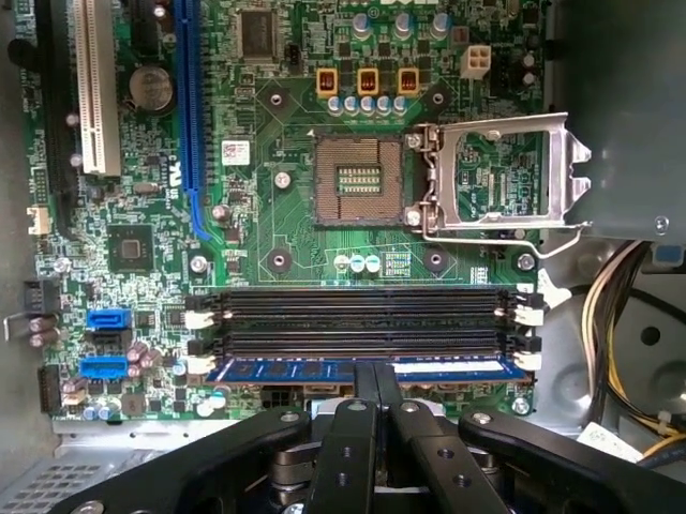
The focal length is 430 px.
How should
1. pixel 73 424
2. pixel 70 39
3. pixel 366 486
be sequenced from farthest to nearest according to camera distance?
pixel 73 424, pixel 70 39, pixel 366 486

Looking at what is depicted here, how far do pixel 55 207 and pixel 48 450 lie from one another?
125mm

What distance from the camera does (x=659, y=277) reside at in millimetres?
214

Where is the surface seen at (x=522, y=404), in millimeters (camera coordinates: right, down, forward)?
(89, 71, 210)

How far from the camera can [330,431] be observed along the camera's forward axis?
103 millimetres

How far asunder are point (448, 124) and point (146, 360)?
181mm

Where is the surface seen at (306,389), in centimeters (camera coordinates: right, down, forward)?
(-1.8, 5.9, 19.6)

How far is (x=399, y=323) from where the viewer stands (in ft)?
0.66

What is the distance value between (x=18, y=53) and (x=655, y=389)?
1.155 ft

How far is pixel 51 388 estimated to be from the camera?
0.21 m

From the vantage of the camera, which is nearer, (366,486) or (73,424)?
(366,486)

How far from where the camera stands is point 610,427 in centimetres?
21.6

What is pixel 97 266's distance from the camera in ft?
0.67

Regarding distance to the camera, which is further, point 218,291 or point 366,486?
point 218,291

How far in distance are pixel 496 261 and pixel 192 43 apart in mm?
172

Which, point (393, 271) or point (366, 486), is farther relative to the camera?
point (393, 271)

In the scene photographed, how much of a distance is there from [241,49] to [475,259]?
14.8 centimetres

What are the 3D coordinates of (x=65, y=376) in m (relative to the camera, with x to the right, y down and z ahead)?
(-0.139, 0.057, 0.210)

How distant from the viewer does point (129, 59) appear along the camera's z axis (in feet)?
0.63

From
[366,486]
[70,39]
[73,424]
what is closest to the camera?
[366,486]

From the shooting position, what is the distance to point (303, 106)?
19.7 centimetres

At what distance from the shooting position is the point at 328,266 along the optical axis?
0.20 meters

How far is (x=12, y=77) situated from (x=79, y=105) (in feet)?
0.12
